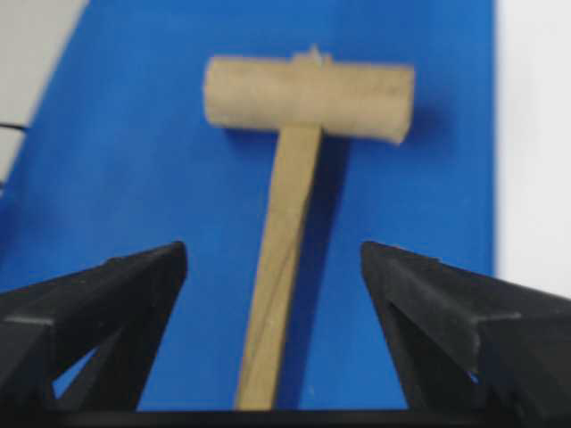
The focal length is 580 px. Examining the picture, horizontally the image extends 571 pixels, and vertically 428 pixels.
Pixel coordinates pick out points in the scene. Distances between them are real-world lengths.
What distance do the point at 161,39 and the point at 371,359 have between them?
0.875 feet

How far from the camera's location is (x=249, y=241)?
0.33 metres

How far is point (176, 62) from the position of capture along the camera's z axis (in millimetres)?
402

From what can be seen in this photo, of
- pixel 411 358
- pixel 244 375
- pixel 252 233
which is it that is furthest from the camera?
pixel 252 233

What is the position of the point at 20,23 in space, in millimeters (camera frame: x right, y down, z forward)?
(-203, -154, 448)

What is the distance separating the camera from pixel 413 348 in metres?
0.13

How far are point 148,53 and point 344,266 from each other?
0.21 meters

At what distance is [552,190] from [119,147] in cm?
26.5

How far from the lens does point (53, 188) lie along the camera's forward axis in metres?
0.37

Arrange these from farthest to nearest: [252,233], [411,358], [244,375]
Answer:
[252,233], [244,375], [411,358]

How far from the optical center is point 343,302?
0.31m

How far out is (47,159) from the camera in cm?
38.0

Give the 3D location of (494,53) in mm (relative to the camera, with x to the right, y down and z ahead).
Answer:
(135, -107, 366)

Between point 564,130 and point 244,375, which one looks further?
point 564,130

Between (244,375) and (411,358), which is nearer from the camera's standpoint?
(411,358)

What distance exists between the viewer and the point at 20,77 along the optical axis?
42.1cm

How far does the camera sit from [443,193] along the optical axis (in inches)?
13.11

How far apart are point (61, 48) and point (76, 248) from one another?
0.17 m

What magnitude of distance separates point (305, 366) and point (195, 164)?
5.70 inches

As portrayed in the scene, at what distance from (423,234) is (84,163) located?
0.22 m

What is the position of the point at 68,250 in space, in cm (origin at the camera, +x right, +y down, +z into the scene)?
(-12.9, 1.7, 35.0)

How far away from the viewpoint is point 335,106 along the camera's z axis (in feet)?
1.04

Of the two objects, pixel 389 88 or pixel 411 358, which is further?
pixel 389 88
